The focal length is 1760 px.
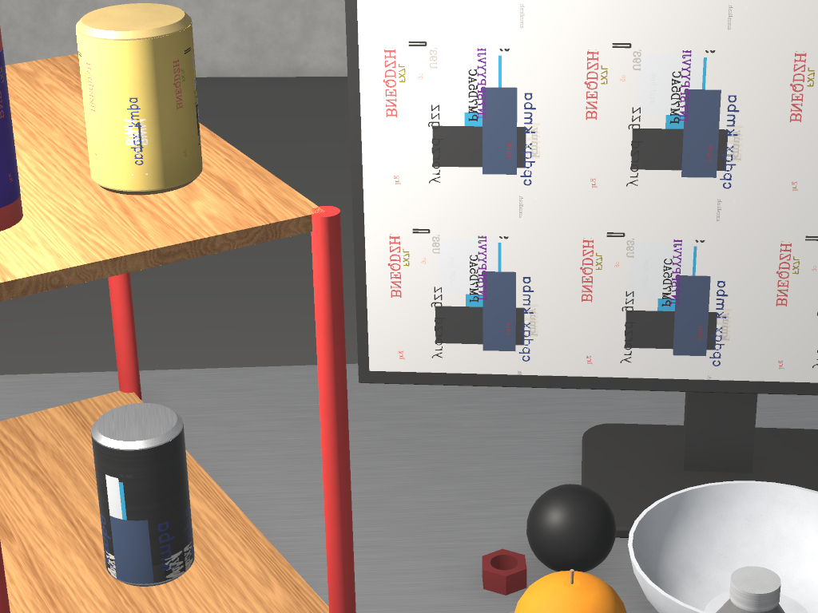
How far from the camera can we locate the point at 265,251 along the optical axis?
11.489 feet

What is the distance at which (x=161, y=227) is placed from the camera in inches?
43.16

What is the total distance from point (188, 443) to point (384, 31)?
1.393 feet

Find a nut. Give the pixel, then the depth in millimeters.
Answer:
(504, 571), 1292 millimeters

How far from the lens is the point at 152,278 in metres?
3.39

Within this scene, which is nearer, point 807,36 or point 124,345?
point 807,36

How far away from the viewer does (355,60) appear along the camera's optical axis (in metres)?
1.30

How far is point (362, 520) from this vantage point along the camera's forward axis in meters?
1.39

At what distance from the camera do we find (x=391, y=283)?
1.38 m

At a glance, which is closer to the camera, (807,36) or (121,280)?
(807,36)

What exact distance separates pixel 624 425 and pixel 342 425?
0.40 metres

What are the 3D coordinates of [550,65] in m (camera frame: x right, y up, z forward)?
(0.104, 0.177, 1.289)

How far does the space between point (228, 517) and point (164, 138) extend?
0.37m

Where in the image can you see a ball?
[571,528]

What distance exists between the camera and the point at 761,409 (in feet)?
5.07

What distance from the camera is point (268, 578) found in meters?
1.30

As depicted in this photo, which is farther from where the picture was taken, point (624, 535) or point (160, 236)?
point (624, 535)

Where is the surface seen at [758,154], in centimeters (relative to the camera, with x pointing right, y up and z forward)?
(25.9, 11.3, 130.3)

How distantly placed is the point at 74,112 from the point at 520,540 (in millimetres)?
470
